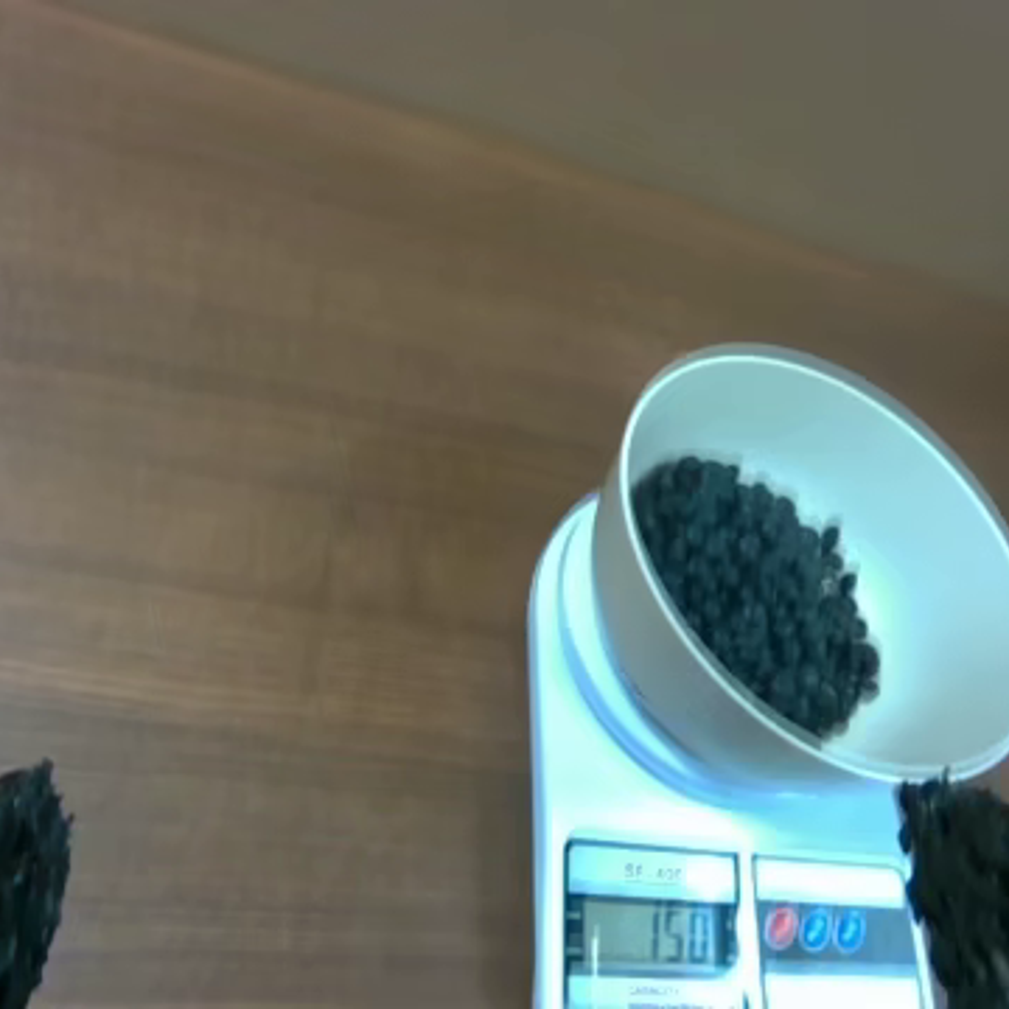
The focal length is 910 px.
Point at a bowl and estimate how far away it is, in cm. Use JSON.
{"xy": [929, 561], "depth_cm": 36.6}
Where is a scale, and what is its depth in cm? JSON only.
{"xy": [690, 926], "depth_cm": 30.8}
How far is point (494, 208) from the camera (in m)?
0.52
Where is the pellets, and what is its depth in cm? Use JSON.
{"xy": [760, 587], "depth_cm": 33.5}
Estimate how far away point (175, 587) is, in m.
0.33
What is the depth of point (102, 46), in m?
0.48
